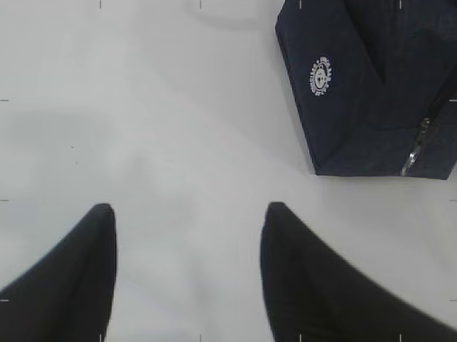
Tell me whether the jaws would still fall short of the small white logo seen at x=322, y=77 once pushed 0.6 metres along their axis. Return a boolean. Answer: false
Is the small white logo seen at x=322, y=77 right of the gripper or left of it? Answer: right
